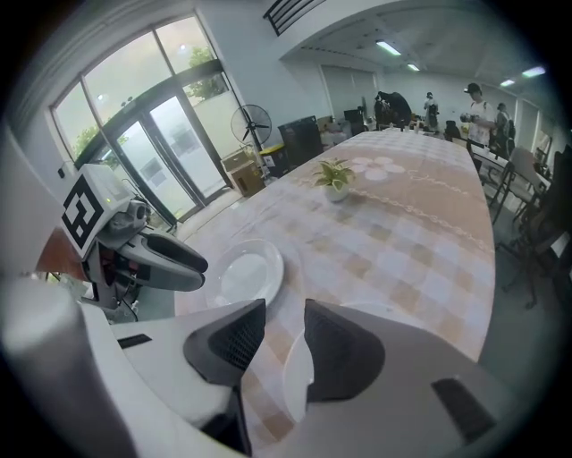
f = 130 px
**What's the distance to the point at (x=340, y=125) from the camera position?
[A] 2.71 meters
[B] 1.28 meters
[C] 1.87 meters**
[A] 2.71 meters

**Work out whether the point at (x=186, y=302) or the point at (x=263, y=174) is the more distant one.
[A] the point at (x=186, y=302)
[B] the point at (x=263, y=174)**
[B] the point at (x=263, y=174)

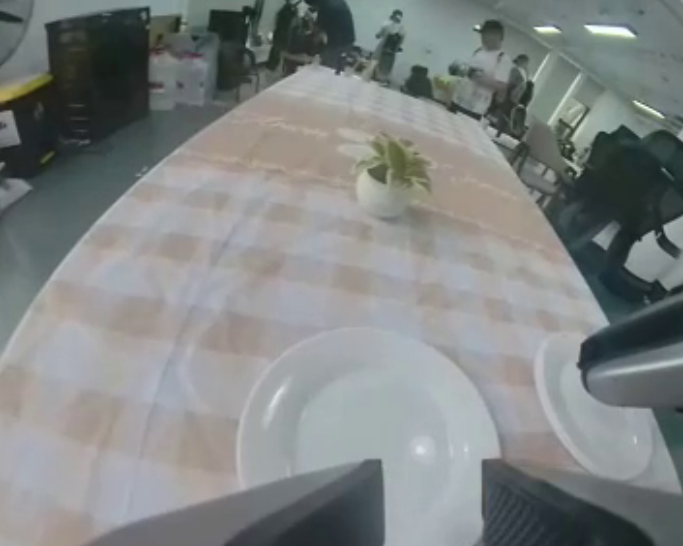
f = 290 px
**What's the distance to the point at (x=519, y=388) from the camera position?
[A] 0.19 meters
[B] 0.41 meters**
[A] 0.19 meters

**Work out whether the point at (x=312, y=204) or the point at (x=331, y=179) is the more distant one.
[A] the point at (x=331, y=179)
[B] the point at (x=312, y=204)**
[A] the point at (x=331, y=179)

